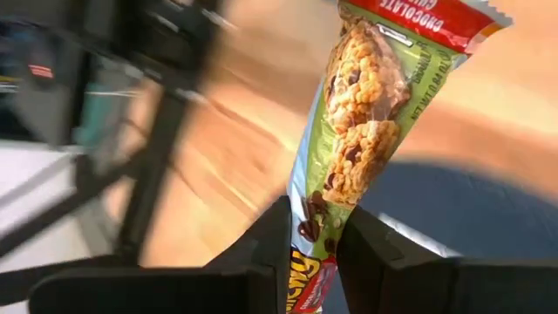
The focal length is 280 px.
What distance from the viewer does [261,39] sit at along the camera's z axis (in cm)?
33.5

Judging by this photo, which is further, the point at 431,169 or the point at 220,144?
the point at 220,144

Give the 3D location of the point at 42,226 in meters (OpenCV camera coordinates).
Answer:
(-0.312, 0.089, 0.361)

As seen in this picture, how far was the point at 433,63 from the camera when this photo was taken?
71 millimetres

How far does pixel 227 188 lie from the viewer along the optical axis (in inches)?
14.03

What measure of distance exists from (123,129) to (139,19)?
11.77 inches

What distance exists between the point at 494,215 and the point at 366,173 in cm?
15.8

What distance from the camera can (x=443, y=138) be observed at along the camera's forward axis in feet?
0.682

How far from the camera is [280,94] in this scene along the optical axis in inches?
12.26

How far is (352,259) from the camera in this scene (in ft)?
0.251

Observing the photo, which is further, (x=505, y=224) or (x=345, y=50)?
(x=505, y=224)

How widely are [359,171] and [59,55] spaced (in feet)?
2.460

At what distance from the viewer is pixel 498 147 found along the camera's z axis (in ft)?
0.612

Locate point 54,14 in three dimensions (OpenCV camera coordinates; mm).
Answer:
(-241, -151, 294)

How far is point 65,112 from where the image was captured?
0.646 metres

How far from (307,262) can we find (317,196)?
0.022 metres

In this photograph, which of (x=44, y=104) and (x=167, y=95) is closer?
(x=167, y=95)
